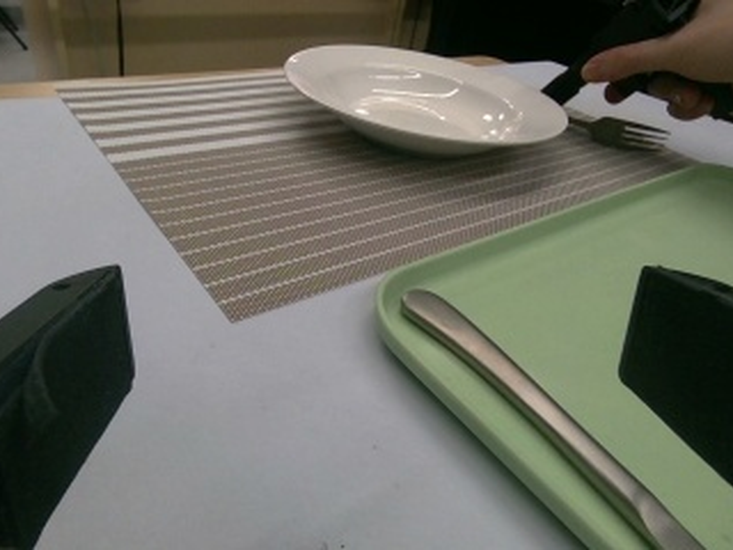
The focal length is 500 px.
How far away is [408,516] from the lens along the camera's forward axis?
0.481 feet

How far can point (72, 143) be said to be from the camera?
28.9 centimetres

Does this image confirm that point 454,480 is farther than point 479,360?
No

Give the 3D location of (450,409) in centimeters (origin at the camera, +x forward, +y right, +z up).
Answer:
(17.2, 2.8, -4.5)

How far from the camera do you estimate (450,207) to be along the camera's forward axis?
0.306 meters

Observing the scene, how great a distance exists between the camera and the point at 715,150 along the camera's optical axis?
50.2 cm

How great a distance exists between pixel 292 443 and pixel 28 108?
310 mm

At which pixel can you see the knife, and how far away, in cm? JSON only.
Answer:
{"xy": [546, 422], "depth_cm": 17.3}

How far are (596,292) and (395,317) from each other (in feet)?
0.370

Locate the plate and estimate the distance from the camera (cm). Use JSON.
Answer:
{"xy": [427, 97], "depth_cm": 44.5}

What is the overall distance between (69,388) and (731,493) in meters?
0.201

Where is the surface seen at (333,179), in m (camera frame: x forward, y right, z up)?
(0.309, -0.021, 0.059)

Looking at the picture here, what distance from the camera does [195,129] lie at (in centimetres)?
33.4

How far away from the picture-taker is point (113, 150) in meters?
0.291

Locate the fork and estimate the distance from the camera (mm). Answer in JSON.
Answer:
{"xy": [628, 131], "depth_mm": 467}

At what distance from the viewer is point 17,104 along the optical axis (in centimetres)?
31.9

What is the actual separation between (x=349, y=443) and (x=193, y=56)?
1.597 m

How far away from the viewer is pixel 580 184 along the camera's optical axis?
374 mm

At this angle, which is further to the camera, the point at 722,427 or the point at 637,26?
the point at 637,26

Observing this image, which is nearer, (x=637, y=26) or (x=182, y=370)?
(x=182, y=370)
